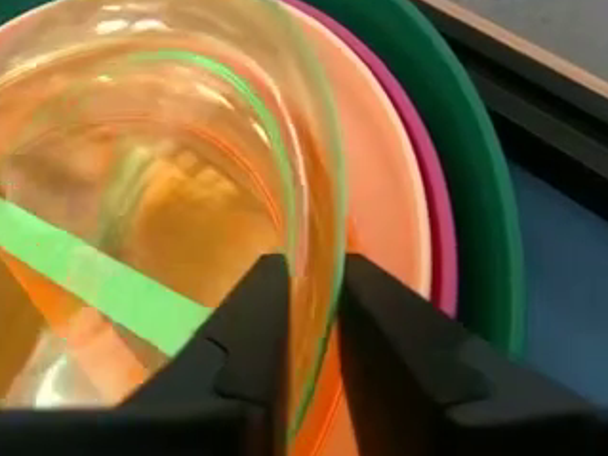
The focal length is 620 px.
- Can you measure the point at x=424, y=413 to the point at x=243, y=327 (centimeters)? Return JSON.
- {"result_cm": 2.3}
- In three-dimensional space, how far apart are the point at x=420, y=340 and the point at x=96, y=310 (centimeters)? Return JSON.
- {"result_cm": 10.3}
- Out of the point at x=69, y=21 and the point at x=243, y=327, which is closer in? Return JSON.
- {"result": "point at x=243, y=327"}
